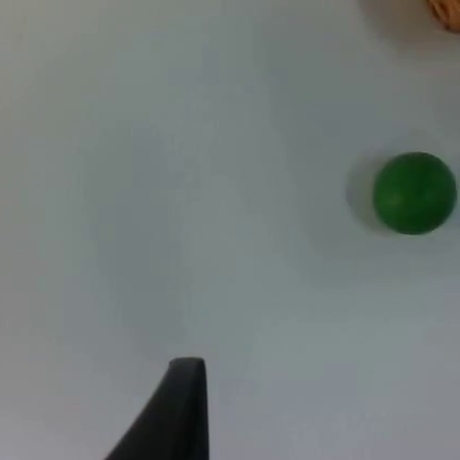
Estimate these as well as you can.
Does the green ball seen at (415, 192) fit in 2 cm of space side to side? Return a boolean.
false
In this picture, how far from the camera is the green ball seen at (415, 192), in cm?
34.6 cm
